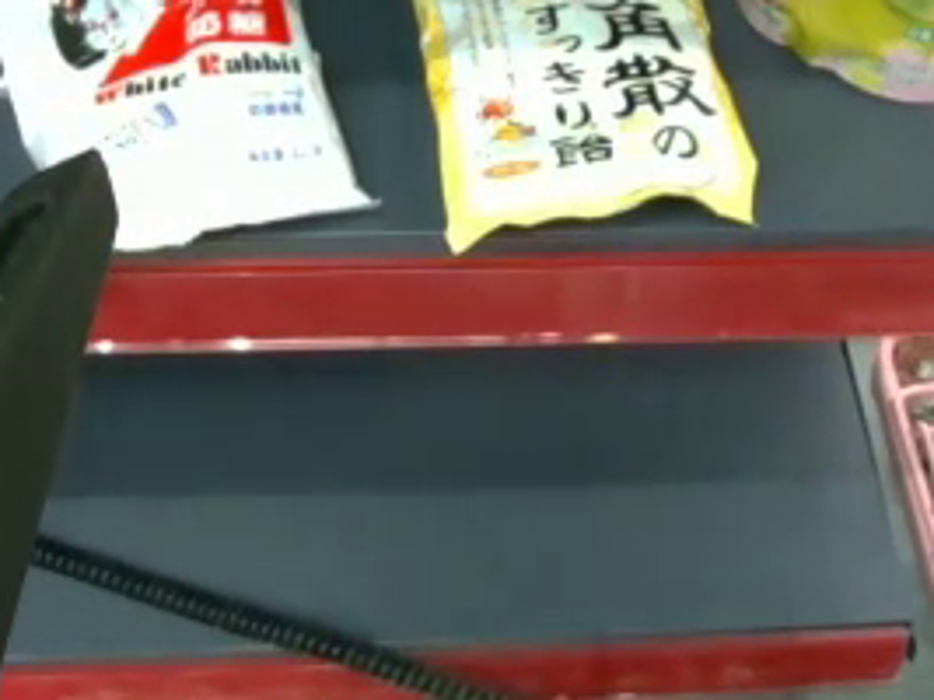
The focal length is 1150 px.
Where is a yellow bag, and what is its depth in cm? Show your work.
Pixel: (585, 110)
Edges: (433, 95), (709, 52)
Apparent span = √((709 - 433)² + (95 - 52)²) = 279 px
Actual span ≈ 11.9 cm
Depth = focal length · actual span / apparent span = 1150 · 11.9 / 279 = 49.1 cm
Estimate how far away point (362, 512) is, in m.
0.79
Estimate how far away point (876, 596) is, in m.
0.75
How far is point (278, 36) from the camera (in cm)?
45.9
